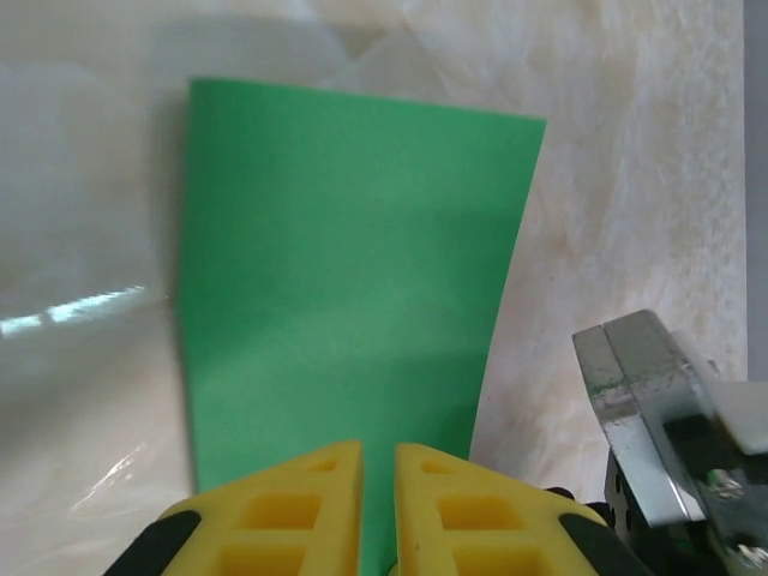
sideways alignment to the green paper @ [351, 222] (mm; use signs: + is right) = -9
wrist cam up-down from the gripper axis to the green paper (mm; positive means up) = 30
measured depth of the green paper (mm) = 136
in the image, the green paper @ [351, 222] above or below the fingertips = above
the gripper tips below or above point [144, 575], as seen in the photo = above
